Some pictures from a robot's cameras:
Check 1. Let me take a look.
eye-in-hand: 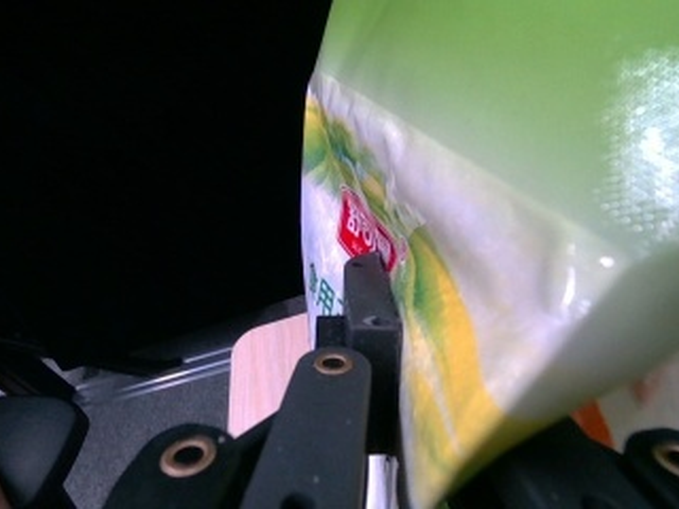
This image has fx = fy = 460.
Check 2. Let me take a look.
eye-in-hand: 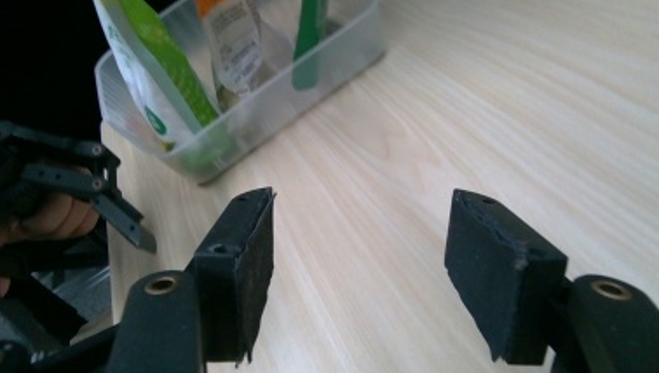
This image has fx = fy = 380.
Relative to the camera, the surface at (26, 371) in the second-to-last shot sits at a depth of 45in.
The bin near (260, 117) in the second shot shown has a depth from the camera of 12in.
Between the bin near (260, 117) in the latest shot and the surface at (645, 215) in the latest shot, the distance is 10in.
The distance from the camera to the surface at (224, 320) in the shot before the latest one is 44in.
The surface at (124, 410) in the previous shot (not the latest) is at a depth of 47in.
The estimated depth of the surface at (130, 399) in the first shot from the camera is 48in.
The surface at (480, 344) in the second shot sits 7in from the camera.
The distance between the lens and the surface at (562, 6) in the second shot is 12in.
